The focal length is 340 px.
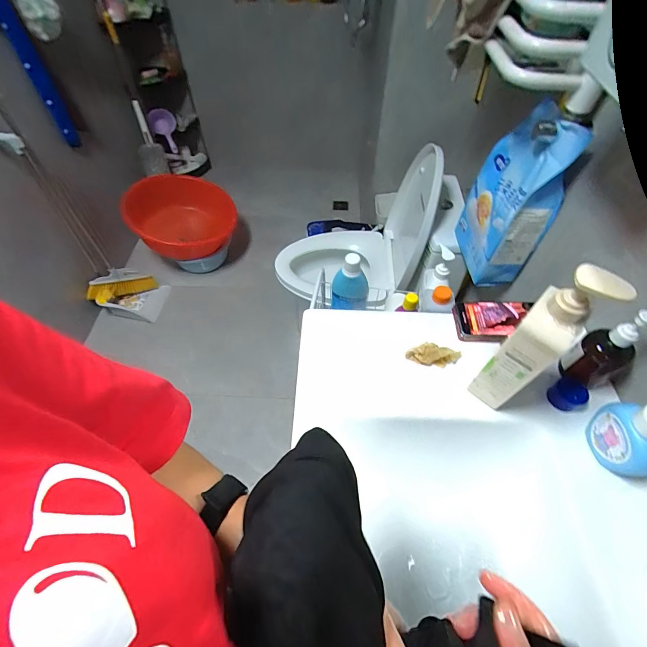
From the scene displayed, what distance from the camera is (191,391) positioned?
1454 millimetres

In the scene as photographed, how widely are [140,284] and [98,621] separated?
1.735 meters

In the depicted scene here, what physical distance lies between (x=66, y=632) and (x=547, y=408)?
621 mm

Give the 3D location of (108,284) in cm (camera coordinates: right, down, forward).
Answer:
(-98.3, -17.8, 157.3)

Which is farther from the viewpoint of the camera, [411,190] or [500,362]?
[411,190]

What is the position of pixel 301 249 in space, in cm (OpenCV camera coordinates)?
(-8.8, -29.2, 135.9)

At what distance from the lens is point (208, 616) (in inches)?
7.84

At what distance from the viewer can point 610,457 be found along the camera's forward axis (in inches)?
18.46

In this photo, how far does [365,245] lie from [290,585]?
1277mm

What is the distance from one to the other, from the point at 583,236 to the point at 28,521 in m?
0.928

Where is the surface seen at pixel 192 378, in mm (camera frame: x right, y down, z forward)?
(-569, 240, 1492)

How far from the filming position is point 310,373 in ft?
2.094

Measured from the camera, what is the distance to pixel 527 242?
2.464ft

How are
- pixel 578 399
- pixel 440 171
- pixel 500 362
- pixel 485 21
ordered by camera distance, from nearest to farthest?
1. pixel 500 362
2. pixel 578 399
3. pixel 485 21
4. pixel 440 171

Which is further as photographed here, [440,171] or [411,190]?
[411,190]

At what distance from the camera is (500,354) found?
17.95 inches

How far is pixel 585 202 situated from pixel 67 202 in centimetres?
173.3

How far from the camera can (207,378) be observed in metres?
1.483

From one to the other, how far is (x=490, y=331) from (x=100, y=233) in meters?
1.640

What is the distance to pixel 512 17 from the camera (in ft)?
1.972

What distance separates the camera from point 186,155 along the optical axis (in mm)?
2159

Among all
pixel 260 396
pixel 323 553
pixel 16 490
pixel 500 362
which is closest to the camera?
pixel 16 490
